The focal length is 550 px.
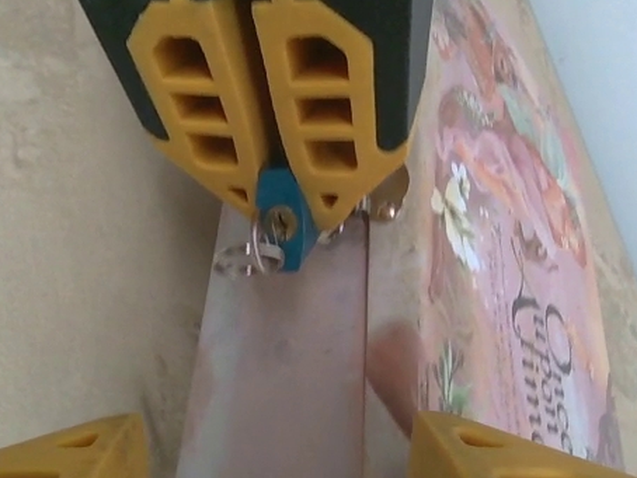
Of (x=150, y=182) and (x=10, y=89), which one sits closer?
(x=10, y=89)

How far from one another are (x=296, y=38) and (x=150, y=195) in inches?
6.15

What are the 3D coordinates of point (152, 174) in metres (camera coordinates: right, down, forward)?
(-0.072, -0.028, 0.233)

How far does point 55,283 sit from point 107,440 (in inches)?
5.23

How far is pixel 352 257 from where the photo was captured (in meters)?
0.15

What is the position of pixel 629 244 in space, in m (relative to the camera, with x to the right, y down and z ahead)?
(0.328, 0.006, 0.600)

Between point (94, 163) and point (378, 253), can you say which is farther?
point (94, 163)

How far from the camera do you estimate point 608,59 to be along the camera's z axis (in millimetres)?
604

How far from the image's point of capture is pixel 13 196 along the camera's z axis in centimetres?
19.2

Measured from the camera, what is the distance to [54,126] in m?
0.21

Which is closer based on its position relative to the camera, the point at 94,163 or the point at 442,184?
the point at 442,184

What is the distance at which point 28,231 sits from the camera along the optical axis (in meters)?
0.19

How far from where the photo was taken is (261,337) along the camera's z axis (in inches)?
6.26

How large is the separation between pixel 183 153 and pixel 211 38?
3.0cm

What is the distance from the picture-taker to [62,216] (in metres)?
0.20

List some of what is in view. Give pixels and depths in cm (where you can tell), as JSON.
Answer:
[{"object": "pink illustrated tin", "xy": [501, 257]}, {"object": "tiny blue padlock", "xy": [281, 224], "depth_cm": 11.6}]

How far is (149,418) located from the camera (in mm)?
200

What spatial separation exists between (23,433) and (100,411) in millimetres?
26
